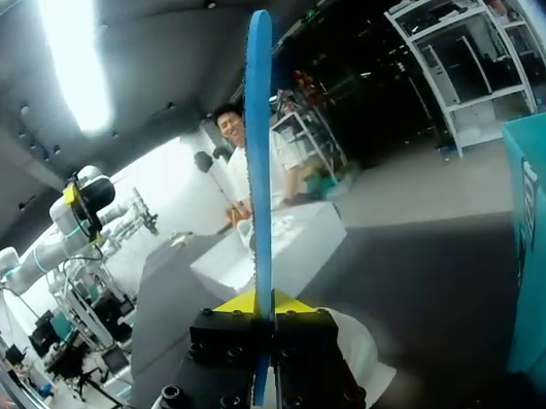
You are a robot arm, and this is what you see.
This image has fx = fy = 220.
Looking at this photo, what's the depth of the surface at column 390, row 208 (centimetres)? 197.0 centimetres
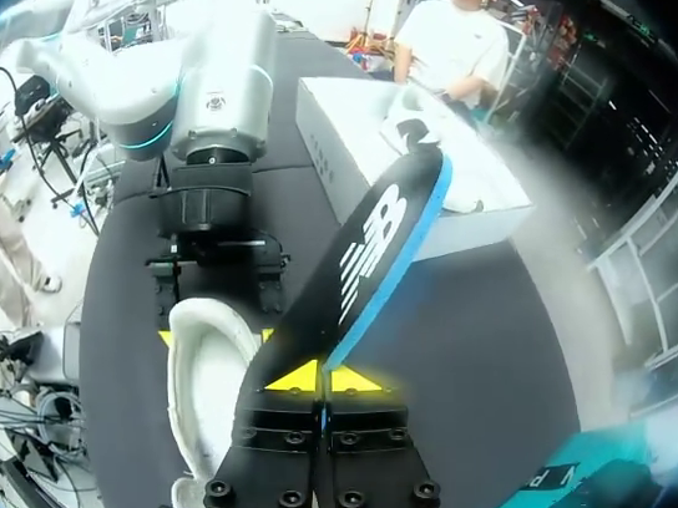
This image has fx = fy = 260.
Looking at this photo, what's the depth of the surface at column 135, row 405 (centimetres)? 18.8 centimetres
